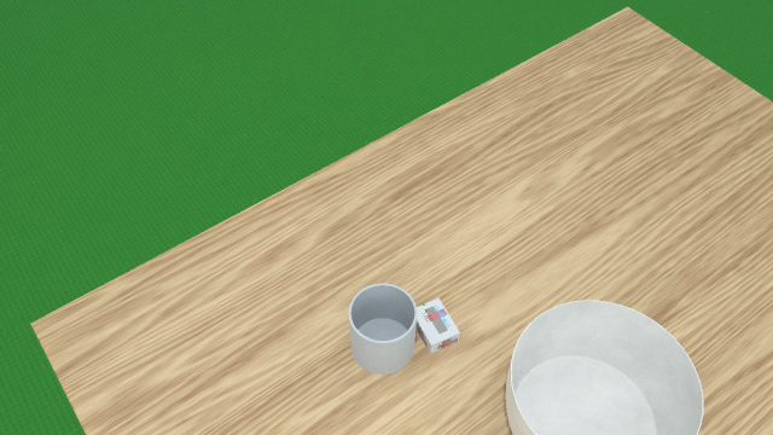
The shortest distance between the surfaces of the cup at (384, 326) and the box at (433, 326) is 0.010m.
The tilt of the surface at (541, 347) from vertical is 13°.
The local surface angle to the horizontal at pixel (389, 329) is 0°.
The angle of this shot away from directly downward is 38°.
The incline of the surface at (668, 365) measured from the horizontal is 86°.
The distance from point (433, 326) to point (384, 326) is 0.080m.
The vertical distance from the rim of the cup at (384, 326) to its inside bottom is 0.097m.
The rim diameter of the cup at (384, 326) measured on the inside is 0.093m.
